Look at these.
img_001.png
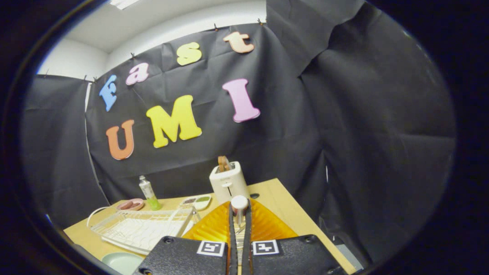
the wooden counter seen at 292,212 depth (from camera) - 35.7cm
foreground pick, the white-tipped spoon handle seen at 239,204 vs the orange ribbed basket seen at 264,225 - The orange ribbed basket
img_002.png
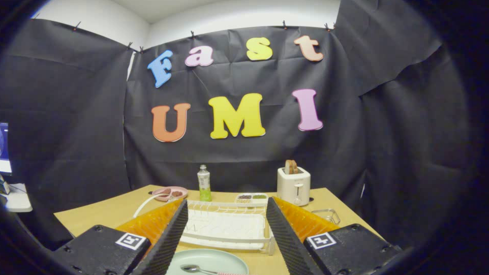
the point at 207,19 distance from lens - 121.4cm
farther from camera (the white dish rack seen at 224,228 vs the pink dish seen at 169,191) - The pink dish
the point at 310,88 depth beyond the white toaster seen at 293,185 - 40.9cm
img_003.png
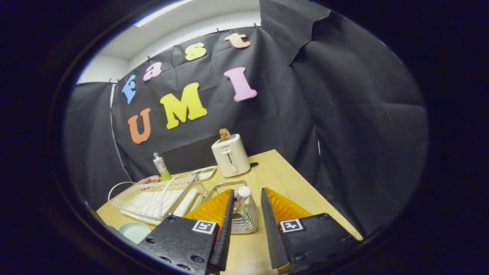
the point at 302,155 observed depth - 84.5cm
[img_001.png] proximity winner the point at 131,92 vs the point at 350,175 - The point at 350,175
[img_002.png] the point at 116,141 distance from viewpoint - 87.5cm
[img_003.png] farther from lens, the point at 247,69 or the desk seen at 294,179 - The point at 247,69
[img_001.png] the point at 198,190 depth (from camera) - 81.7cm
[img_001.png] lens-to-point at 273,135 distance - 89.0cm
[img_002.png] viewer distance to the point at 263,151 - 100.2cm
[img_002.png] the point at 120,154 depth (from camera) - 89.2cm
